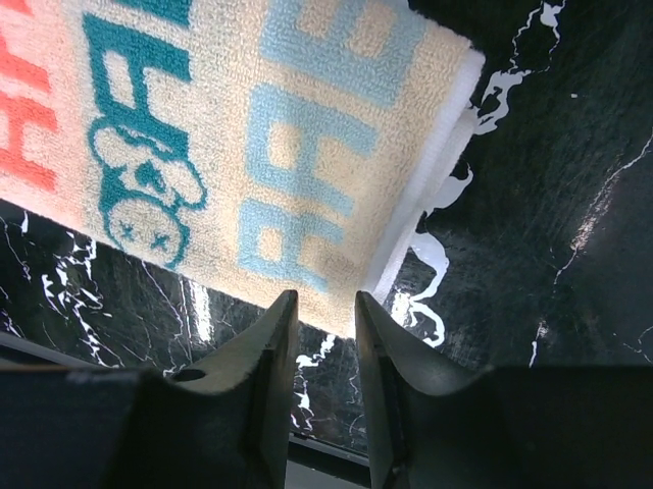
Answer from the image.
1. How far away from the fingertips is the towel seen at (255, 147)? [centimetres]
6.0 centimeters.
